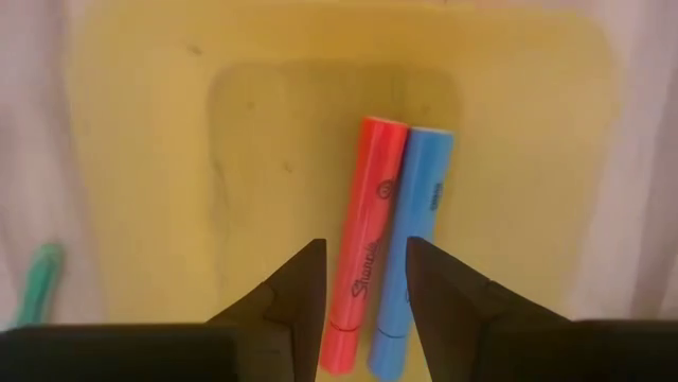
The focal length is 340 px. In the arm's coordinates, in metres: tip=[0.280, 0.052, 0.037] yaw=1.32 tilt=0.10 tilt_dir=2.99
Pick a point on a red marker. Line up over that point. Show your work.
Red marker: at (363, 243)
Going straight down, the gripper lands at: (363, 217)
Gap right in the picture ≈ 0.001 m
Gap up in the picture ≈ -0.010 m
Picture right, in the arm's axes = (cos(yaw), sin(yaw)) = (cos(1.32), sin(1.32)) = (0.248, 0.969)
Picture up, in the arm's axes = (-sin(yaw), cos(yaw)) = (-0.969, 0.248)
Move = gap right × picture right + gap up × picture up = 0.001 × (0.248, 0.969) + (-0.010) × (-0.969, 0.248) = (0.010, -0.002) m
Target = tip + move = (0.280, 0.052) + (0.010, -0.002) = (0.290, 0.050) m
Length of the move = √(0.010² + (-0.002)²) = 0.010 m
Lined up before moving (within 0.02 m)? 0.010 < 0.02, so yes
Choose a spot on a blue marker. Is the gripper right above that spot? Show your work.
Blue marker: at (416, 196)
Going straight down, the gripper lands at: (363, 217)
Gap right in the picture ≈ 0.023 m
Gap up in the picture ≈ 0.009 m
Picture right, in the arm's axes = (cos(yaw), sin(yaw)) = (cos(1.32), sin(1.32)) = (0.248, 0.969)
Picture up, in the arm's axes = (-sin(yaw), cos(yaw)) = (-0.969, 0.248)
Move = gap right × picture right + gap up × picture up = 0.023 × (0.248, 0.969) + 0.009 × (-0.969, 0.248) = (-0.003, 0.025) m
Target = tip + move = (0.280, 0.052) + (-0.003, 0.025) = (0.277, 0.077) m
Length of the move = √((-0.003)² + 0.025²) = 0.025 m
Lined up (within 0.02 m)? 0.025 ≥ 0.02, so no
